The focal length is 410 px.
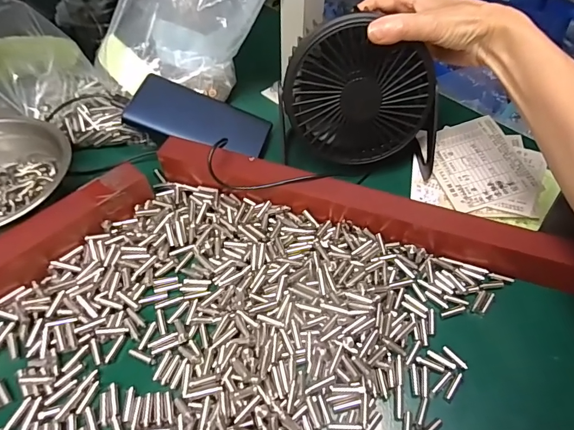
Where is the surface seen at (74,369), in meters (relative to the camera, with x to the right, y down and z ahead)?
(-0.144, 0.106, 0.299)

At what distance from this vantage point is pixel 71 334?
31.1 centimetres

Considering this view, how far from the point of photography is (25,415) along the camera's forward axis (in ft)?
0.925

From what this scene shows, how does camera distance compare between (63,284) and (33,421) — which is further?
(63,284)

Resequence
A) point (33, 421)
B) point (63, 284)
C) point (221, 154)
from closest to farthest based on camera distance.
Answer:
point (33, 421) < point (63, 284) < point (221, 154)

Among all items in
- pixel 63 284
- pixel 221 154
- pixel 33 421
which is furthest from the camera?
pixel 221 154

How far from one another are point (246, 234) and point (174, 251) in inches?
2.39

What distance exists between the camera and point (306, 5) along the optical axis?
37.0 cm

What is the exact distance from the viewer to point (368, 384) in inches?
10.84

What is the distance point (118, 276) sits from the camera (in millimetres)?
337

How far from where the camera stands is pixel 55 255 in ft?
1.135

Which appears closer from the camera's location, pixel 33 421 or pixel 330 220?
pixel 33 421

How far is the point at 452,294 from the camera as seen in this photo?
1.042ft

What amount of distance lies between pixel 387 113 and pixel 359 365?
0.212 metres

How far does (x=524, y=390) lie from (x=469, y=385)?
4.0cm

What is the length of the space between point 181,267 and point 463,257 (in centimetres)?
23.4

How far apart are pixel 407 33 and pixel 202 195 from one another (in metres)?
0.220

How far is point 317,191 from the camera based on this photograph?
359 mm

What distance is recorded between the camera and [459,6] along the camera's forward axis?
0.307m

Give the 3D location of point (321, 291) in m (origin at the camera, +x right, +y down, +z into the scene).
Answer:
(0.028, 0.059, 0.318)

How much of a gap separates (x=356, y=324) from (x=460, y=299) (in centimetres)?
8.9

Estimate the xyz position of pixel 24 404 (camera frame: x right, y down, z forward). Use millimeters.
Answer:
(-168, 123, 286)
